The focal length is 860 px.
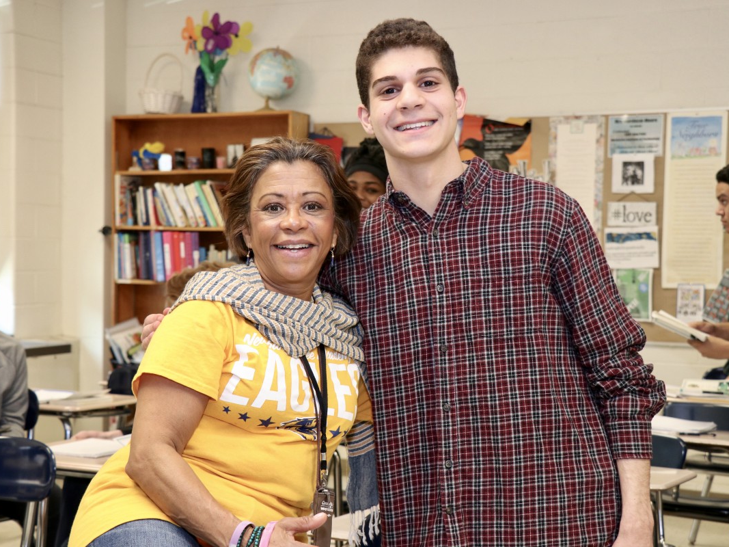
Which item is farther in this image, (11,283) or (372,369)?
(11,283)

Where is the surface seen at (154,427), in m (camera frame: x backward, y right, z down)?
(-1.32, -0.32, 0.24)

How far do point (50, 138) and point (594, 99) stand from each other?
3799 mm

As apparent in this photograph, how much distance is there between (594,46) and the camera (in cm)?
525

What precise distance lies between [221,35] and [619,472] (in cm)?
505

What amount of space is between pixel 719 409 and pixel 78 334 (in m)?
4.40

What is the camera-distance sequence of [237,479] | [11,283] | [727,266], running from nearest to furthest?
[237,479] < [727,266] < [11,283]

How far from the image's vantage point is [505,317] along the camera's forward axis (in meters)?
1.48

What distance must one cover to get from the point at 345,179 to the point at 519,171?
389 cm

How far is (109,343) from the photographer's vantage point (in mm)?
6184

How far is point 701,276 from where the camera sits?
5.06 m

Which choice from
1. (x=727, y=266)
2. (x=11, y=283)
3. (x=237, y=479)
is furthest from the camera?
(x=11, y=283)

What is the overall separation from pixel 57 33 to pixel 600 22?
3.78 metres

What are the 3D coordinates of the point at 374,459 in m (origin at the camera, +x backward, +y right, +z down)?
(-1.59, 0.02, 0.34)

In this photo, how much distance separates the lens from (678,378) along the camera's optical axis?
513 cm

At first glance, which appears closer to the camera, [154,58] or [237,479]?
[237,479]

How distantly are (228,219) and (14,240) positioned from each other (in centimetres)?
488

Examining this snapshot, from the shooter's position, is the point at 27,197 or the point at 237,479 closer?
the point at 237,479

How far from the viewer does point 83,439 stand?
3.41m

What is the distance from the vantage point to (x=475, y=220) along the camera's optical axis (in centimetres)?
153

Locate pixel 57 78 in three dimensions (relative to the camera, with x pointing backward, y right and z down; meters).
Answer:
(-6.20, -2.23, -1.41)

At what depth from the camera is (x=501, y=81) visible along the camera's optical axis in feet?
17.9

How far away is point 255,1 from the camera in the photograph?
19.8 feet
